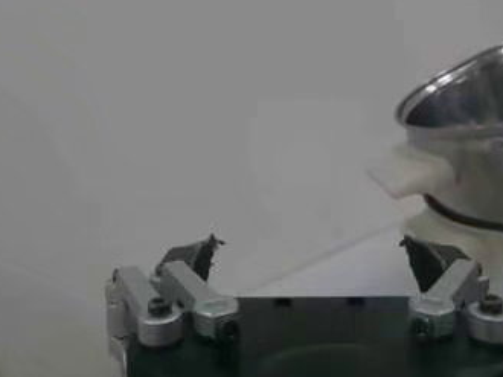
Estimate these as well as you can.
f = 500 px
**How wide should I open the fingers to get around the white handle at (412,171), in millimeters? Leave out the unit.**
42

